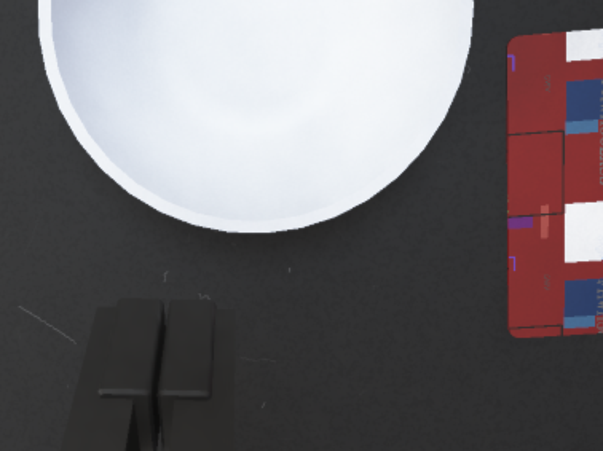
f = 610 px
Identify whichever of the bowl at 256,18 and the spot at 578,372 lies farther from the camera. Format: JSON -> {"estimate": "spot at 578,372"}
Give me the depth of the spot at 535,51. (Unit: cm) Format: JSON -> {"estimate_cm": 17.4}
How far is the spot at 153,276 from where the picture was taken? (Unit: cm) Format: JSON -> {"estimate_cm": 17.7}
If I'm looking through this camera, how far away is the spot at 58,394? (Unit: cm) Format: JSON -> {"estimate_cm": 18.1}
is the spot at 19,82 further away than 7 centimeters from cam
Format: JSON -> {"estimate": true}
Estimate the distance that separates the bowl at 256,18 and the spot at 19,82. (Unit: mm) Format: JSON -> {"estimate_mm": 69}
